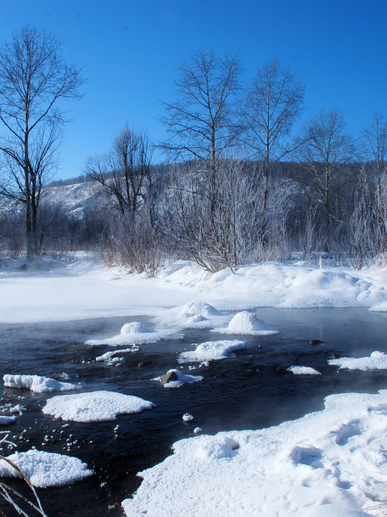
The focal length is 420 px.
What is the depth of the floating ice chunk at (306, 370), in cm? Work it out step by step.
Opposite edges: (287, 370), (317, 370)
True size ≈ 32.5 cm
Size in pixels = 317 - 287 = 30 px
Depth = focal length * true size / size in pixels = 420 * 32.5 / 30 = 455.0 cm
